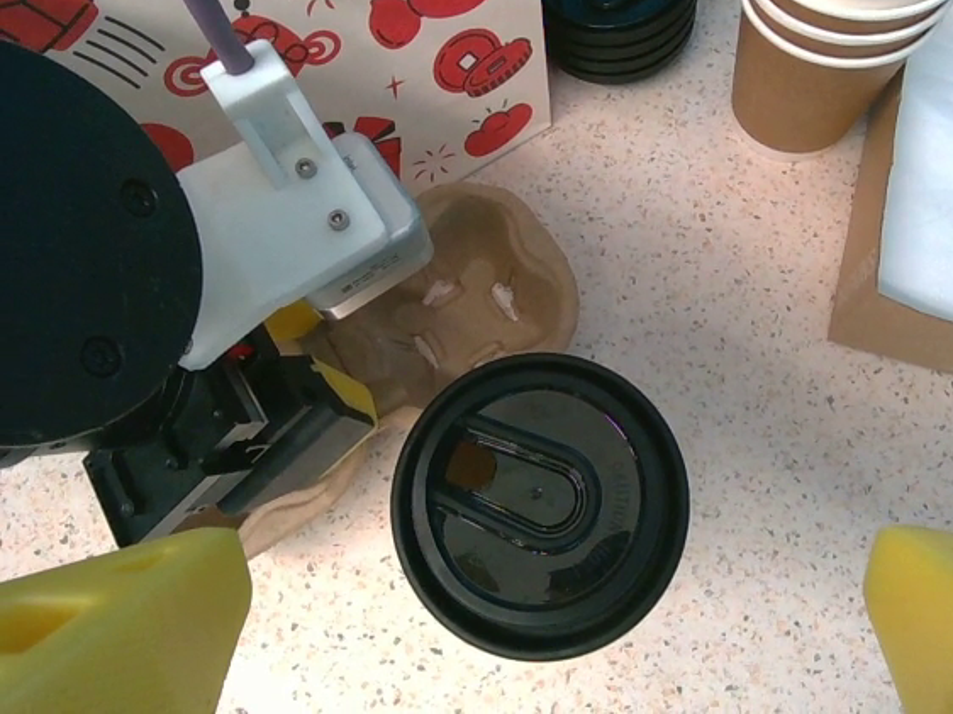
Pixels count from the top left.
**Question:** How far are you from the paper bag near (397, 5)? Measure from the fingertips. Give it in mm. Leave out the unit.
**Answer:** 229

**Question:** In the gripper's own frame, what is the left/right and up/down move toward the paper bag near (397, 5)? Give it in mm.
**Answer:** 59 to the left, then 66 up

